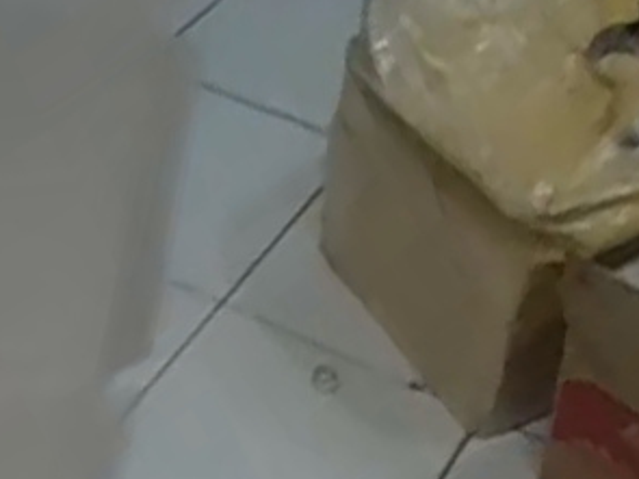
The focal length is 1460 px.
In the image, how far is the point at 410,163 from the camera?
51.89 inches

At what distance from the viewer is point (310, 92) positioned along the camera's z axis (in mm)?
1993

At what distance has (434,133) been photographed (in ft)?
3.975

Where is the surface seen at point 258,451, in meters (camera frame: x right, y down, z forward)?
(-0.052, 0.184, 1.256)

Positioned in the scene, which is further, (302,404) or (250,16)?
(250,16)

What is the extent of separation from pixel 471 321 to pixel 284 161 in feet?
0.815

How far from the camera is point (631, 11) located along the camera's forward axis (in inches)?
51.89

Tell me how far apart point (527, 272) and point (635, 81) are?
199 millimetres

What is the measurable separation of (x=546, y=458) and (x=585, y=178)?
0.833 feet

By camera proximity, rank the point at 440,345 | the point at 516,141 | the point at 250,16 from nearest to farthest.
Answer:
the point at 516,141
the point at 440,345
the point at 250,16

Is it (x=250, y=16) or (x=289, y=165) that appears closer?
(x=289, y=165)

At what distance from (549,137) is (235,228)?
331 mm

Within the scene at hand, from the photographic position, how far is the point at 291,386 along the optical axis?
4.294ft

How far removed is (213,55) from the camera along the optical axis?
186.5 centimetres

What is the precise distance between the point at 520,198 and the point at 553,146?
0.070 meters

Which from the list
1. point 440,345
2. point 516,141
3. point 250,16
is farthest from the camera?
point 250,16

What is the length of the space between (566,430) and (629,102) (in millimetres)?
285

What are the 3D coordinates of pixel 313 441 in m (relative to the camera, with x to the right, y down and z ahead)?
(-0.006, 0.177, 1.280)

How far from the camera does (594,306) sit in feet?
3.485

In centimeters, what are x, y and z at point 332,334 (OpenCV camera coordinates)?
(1.2, 8.9, 136.0)

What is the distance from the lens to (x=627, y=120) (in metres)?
1.257

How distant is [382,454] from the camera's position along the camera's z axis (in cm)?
129.2
